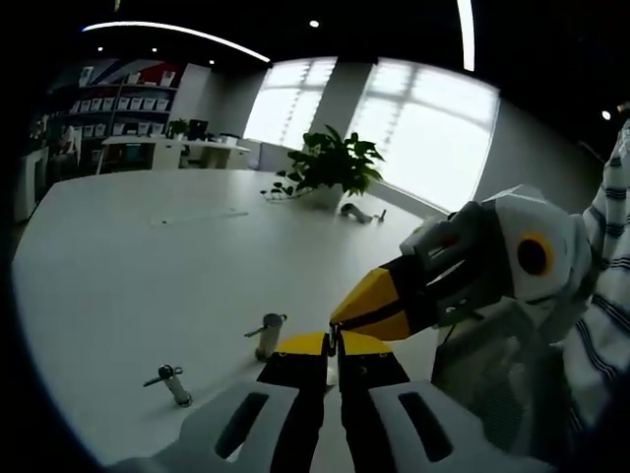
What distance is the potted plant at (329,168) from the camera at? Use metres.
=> 0.844 metres
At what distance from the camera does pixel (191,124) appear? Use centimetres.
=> 249.2 centimetres
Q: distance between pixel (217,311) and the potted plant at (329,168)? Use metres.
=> 0.742 metres
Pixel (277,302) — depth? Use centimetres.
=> 30.3 centimetres
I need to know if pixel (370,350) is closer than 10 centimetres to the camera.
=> Yep
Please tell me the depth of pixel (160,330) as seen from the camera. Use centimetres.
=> 17.0 centimetres
